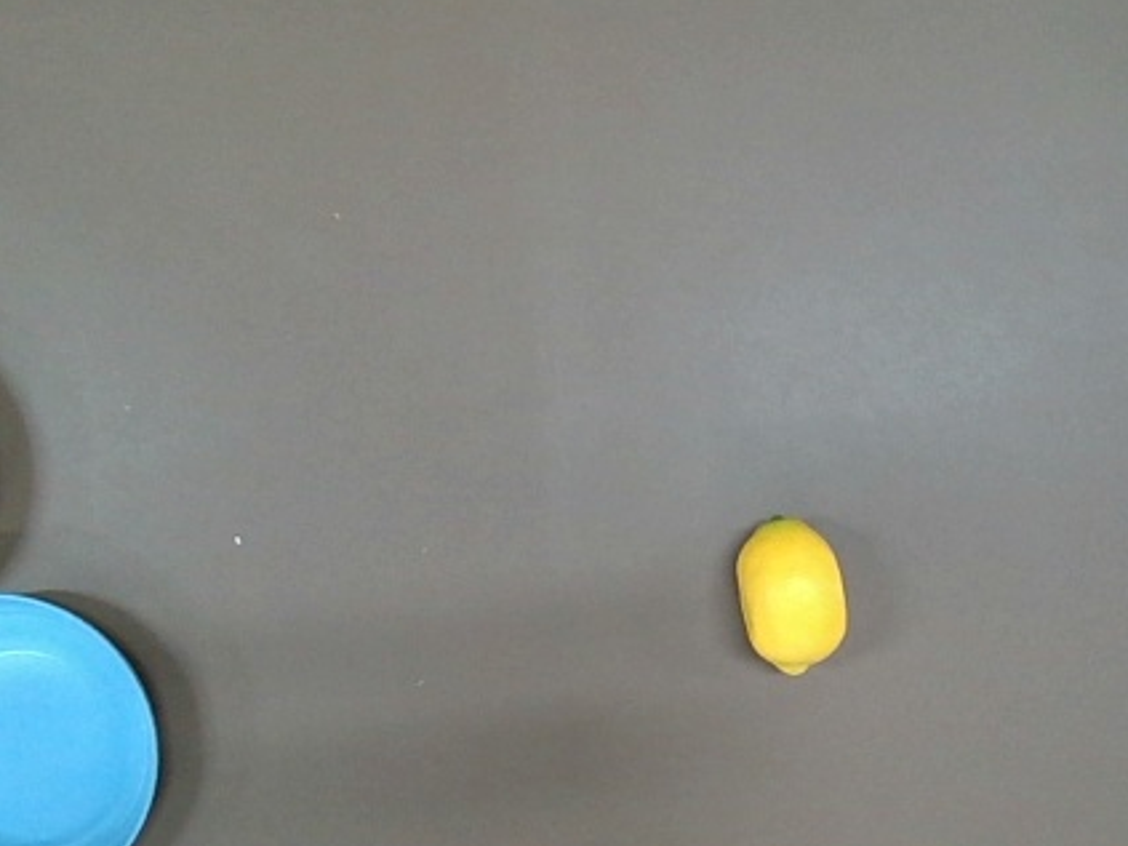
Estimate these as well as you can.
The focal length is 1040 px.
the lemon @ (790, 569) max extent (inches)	3.5
